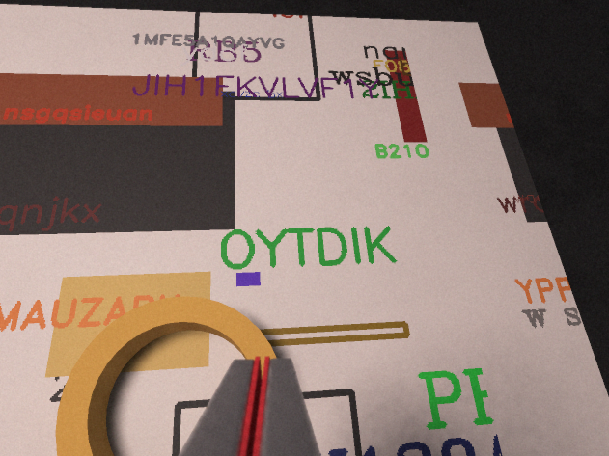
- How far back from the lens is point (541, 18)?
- about 0.368 meters
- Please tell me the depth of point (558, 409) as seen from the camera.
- about 0.225 meters
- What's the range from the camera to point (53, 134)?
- about 0.262 meters
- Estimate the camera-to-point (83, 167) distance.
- about 0.255 meters
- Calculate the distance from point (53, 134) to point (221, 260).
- about 0.143 meters
